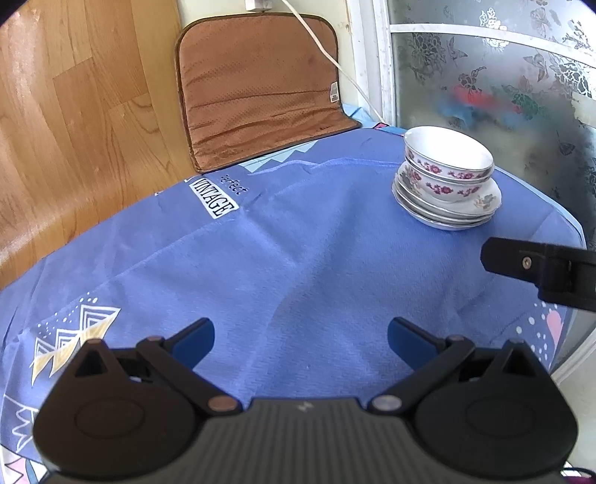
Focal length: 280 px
Between point x=352, y=284 and point x=399, y=181, the more distant from the lens is point x=399, y=181.
Looking through the camera, point x=238, y=152 is about 513mm away.
In this image, the depth of point x=248, y=102 is roughly 501mm.
The scene depth at point x=325, y=250 is 257mm.
Measured from the camera, point x=303, y=77 is 528mm away.
From the lens, point x=364, y=319 is about 200mm away.
Point x=325, y=250 lies at a distance from point x=352, y=284 of about 47mm.
